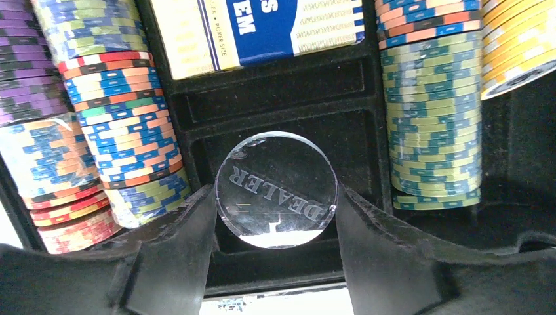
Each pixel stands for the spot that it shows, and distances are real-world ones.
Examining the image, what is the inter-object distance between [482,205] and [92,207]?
0.689 ft

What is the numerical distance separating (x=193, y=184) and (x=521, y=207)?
0.581 feet

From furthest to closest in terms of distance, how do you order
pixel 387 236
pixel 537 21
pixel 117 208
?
pixel 117 208 > pixel 537 21 > pixel 387 236

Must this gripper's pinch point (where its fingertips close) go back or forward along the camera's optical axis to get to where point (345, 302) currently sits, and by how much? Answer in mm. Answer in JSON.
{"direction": "forward", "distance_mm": 51}

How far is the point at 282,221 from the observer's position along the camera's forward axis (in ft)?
0.490

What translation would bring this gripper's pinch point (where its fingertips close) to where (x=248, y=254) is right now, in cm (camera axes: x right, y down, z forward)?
(-1.6, 3.9, 1.1)

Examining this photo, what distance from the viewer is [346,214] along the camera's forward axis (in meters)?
0.124

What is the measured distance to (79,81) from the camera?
0.116 meters

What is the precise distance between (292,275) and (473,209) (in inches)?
4.01

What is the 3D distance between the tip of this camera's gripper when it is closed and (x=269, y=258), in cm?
4.0

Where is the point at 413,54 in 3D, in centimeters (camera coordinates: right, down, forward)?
(5.3, -4.1, 11.3)

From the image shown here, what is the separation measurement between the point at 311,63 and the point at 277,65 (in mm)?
16

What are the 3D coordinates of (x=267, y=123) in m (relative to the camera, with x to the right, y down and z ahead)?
(-0.007, -0.018, 0.149)

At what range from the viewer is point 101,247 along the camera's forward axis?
72mm

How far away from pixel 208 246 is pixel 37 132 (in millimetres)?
92

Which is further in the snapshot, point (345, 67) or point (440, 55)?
point (345, 67)

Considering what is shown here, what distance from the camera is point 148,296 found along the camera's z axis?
68 mm

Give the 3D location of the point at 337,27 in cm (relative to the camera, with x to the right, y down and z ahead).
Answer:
(2.5, -5.7, 12.3)

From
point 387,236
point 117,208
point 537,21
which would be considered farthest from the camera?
point 117,208

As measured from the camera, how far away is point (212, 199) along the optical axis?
131 millimetres

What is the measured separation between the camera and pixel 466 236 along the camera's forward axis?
5.71 inches

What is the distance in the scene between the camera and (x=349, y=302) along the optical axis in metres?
0.200

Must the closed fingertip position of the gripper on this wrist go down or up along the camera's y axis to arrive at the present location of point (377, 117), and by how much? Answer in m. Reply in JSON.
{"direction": "up", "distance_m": 0.036}

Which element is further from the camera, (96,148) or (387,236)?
(96,148)

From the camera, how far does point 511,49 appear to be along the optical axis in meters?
0.113

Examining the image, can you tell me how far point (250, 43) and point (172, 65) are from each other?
3.8cm

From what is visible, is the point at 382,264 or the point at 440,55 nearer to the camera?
the point at 382,264
